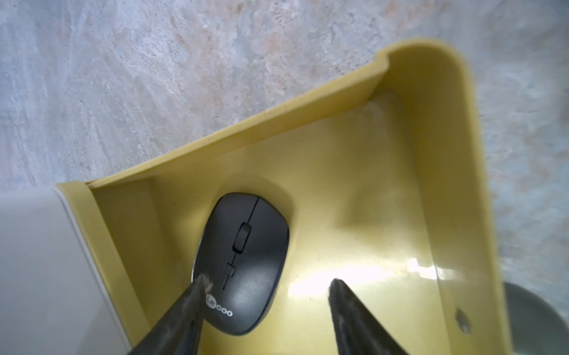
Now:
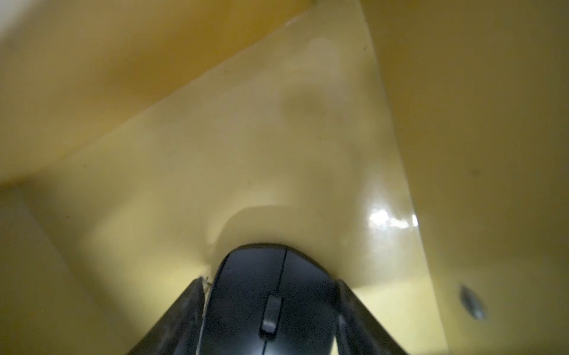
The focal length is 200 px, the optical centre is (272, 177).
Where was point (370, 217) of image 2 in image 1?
[387, 252]
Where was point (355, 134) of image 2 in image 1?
[381, 188]
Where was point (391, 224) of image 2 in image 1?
[405, 261]
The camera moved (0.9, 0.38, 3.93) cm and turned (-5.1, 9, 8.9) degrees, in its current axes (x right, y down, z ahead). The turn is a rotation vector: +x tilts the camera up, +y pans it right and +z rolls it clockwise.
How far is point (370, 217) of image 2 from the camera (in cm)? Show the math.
In image 1: (387, 252)
Lens distortion: small
With the camera's turn undone = (387, 252) rotated by (5.1, -9, -8.9) degrees = (354, 213)
Parallax in x = 354 - 370 = -16 px
Pixels from centre = 354 - 272 = 82 px
Depth = (focal length * move right - pixels from centre * move ahead) / parallax = (200 * 0.9 - 82 * 3.93) / (-16) = (180 - 322.26) / (-16) = -142.26 / (-16) = 8.9 cm
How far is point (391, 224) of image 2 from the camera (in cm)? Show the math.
In image 1: (405, 261)
Lens distortion: small
With the camera's turn undone = (405, 261) rotated by (5.1, -9, -8.9) degrees = (369, 218)
Parallax in x = 369 - 391 = -22 px
Pixels from centre = 369 - 272 = 97 px
Depth = (focal length * move right - pixels from centre * move ahead) / parallax = (200 * 0.9 - 97 * 3.93) / (-22) = (180 - 381.21) / (-22) = -201.21 / (-22) = 9.1 cm
